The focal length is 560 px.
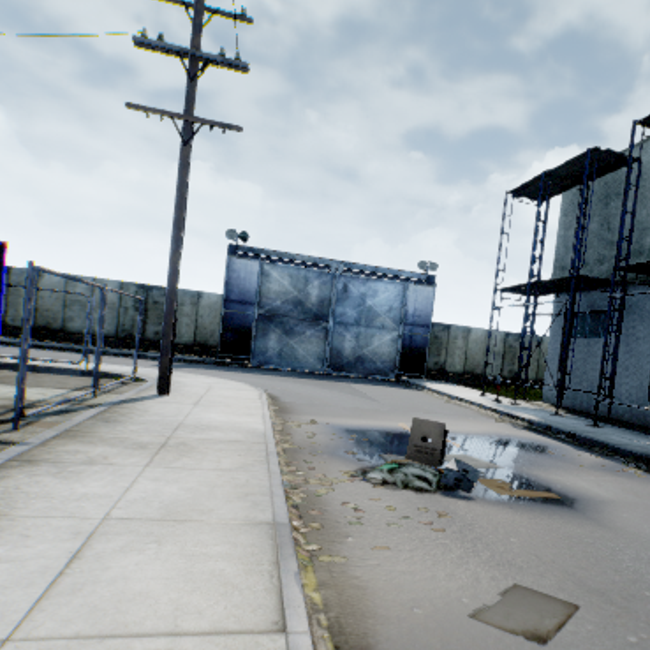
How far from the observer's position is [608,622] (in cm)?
370

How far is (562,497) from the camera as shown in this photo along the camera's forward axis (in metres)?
7.37

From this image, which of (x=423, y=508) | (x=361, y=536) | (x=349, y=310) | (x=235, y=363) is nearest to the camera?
(x=361, y=536)

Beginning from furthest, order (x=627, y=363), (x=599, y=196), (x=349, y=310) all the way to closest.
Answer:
(x=349, y=310), (x=599, y=196), (x=627, y=363)

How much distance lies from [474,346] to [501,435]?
67.8 feet

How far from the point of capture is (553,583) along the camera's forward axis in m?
4.36

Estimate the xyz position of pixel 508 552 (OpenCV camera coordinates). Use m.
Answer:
(1.77, 2.20, 5.06)

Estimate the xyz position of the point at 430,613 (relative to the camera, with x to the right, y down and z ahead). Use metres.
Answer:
(0.75, 2.04, 3.75)

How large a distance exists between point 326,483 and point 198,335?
24925 mm

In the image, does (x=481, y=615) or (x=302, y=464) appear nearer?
(x=481, y=615)

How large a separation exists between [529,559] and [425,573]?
1.18 metres

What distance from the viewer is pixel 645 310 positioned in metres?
17.9

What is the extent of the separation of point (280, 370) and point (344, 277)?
255 inches

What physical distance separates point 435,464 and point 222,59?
10.1m

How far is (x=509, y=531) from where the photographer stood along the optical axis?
5.72m

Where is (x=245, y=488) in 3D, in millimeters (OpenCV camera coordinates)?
(-787, 1731, 5955)

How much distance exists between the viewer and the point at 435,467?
28.6 feet

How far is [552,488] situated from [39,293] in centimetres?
2847

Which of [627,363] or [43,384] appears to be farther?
[627,363]

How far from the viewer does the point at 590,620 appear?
372 cm

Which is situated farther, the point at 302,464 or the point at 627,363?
the point at 627,363

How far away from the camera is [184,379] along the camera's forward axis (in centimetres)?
1745

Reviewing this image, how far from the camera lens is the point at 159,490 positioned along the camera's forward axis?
5682mm
